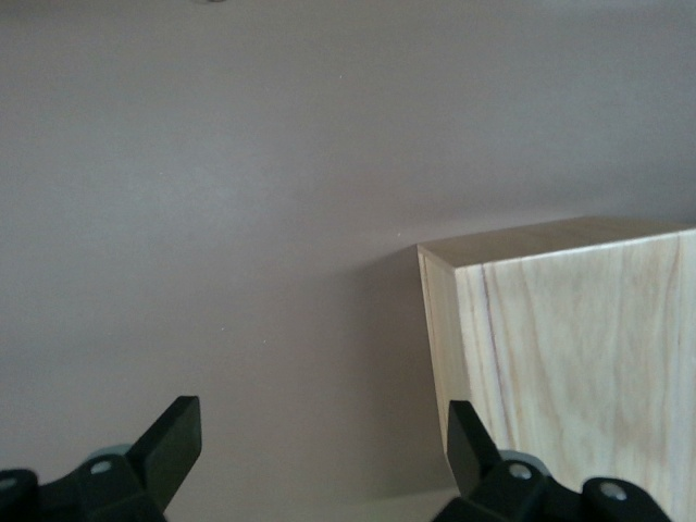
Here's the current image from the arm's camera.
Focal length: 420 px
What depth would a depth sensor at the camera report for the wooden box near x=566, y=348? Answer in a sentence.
Measured from the camera, the wooden box near x=566, y=348 is 43.1 centimetres away.

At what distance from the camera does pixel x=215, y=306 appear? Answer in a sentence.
Judging by eye, pixel x=215, y=306 is 63.1 centimetres from the camera.

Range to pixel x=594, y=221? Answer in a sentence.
Relative to the camera, pixel x=594, y=221 sits at a depth of 57.8 centimetres.

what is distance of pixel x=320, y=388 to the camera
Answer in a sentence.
Along the camera's viewing axis, pixel x=320, y=388 is 65.6 centimetres out.

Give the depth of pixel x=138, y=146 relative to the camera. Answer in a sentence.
The distance between the camera and pixel x=138, y=146 comes out to 59.2 centimetres.

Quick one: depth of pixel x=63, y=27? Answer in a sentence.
The picture puts pixel x=63, y=27 at a depth of 56.6 centimetres.

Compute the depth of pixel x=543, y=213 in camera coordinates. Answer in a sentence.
The picture puts pixel x=543, y=213 at a depth of 62.1 centimetres.

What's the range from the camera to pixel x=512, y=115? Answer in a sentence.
The picture puts pixel x=512, y=115 at a depth of 59.7 centimetres.

